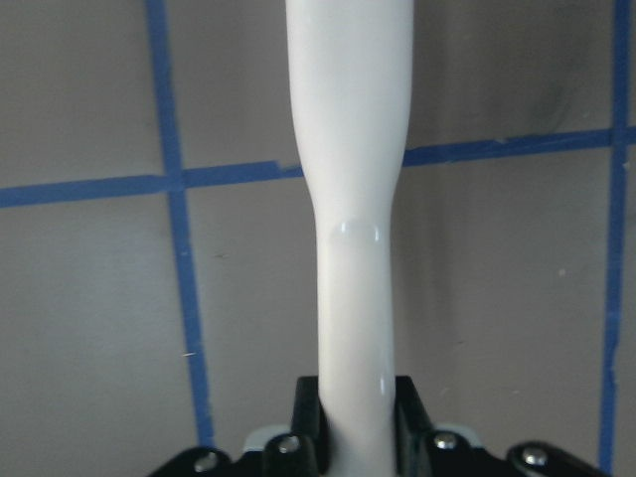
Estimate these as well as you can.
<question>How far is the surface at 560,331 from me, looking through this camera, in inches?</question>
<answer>10.8</answer>
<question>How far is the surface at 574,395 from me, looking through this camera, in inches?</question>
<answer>11.1</answer>
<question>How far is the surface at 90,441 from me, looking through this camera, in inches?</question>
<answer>10.3</answer>
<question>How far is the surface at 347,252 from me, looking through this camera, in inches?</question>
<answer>5.3</answer>
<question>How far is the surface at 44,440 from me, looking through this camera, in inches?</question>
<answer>10.2</answer>
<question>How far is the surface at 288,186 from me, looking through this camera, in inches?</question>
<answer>9.7</answer>
